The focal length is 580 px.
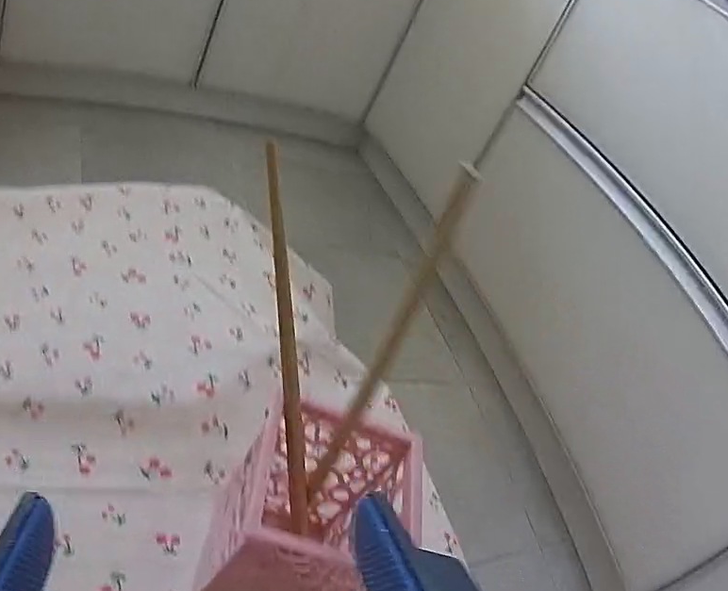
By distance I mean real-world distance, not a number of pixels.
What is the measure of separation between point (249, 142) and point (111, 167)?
352 mm

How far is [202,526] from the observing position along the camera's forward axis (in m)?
0.291

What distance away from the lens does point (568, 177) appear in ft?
2.777

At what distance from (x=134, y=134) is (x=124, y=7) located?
258mm

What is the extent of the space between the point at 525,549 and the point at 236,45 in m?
1.033

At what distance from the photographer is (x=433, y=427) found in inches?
32.95

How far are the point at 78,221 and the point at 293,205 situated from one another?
0.709 meters

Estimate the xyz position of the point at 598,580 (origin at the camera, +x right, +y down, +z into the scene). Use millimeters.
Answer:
(369, 390, 734)

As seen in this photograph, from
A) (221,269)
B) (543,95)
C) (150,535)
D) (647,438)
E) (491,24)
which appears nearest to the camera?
(150,535)

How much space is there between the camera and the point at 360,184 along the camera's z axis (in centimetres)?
129.6

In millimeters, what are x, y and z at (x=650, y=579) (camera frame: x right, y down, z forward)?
(407, 347, 643)

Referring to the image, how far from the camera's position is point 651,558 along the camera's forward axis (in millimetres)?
652

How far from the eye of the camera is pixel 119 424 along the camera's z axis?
305mm

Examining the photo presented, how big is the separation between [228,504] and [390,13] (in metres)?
1.134

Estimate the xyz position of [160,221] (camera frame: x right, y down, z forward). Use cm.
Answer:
(-16.2, -6.2, 44.9)

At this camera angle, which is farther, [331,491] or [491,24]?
[491,24]

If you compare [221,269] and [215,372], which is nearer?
[215,372]

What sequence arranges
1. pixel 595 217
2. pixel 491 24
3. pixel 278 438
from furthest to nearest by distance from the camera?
pixel 491 24
pixel 595 217
pixel 278 438

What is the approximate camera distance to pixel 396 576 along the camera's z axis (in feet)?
0.285

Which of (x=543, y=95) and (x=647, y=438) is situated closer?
(x=647, y=438)

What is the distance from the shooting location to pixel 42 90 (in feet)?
3.201

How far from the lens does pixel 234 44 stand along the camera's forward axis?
1082 mm

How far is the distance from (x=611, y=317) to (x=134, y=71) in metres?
0.954
